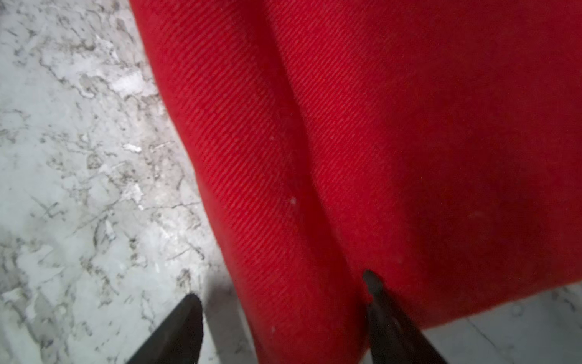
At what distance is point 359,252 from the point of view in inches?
3.60

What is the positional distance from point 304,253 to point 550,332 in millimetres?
114

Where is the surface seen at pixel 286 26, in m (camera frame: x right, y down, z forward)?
(-0.002, -0.046, 0.078)

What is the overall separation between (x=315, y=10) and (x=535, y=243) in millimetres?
105

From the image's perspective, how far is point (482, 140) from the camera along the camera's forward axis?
9.0cm

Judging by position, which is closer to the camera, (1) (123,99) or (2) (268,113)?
(2) (268,113)

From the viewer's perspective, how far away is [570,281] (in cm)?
9.7

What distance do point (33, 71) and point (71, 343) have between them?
10.0cm

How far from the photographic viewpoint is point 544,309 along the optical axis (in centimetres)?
11.2

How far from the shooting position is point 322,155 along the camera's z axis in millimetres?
85

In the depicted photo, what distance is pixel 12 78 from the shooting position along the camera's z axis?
0.09 m

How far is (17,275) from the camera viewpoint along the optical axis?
100 millimetres

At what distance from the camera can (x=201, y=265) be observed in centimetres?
10.3

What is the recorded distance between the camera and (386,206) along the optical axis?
0.09 meters

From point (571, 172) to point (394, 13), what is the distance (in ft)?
0.26

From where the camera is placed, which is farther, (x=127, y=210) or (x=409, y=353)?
(x=127, y=210)

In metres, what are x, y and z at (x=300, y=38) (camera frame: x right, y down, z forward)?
(0.003, -0.042, 0.079)

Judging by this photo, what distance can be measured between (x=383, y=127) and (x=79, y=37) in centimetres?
11.7

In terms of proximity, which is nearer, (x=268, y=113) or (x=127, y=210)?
(x=268, y=113)

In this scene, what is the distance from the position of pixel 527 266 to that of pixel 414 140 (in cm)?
5.8

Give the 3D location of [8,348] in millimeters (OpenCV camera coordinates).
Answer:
(-112, 61, 103)
